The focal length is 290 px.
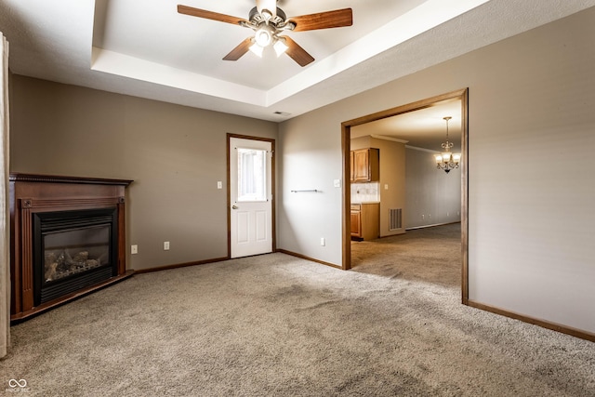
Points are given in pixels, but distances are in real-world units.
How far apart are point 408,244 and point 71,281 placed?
5.74 meters

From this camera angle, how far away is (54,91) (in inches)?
134

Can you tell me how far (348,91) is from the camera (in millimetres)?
3814

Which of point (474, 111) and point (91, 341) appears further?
point (474, 111)

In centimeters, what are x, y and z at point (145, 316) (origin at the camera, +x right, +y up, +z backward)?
(-136, -105, -256)

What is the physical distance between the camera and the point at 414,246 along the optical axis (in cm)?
585

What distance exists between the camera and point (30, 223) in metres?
2.60

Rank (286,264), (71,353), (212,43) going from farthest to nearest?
(286,264)
(212,43)
(71,353)

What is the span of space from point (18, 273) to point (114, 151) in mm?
1846

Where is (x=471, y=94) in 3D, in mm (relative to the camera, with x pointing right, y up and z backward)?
(1667, 996, -2738)

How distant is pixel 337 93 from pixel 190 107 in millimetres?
2252

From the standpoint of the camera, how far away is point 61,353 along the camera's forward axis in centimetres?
194

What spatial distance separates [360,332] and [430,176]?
8.37 metres

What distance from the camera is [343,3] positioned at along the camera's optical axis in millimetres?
2418

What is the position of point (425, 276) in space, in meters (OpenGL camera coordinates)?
(1.68, -1.03, -3.76)

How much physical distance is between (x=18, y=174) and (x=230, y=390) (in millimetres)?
2568

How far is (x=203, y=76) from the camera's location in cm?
382

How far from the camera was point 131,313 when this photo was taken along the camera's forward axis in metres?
2.62

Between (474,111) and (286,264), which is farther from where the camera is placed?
(286,264)

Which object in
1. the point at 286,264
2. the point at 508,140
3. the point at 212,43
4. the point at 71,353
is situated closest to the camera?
the point at 71,353

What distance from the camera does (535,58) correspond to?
2338mm

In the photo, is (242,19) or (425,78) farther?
(425,78)

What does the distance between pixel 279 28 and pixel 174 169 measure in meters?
2.75
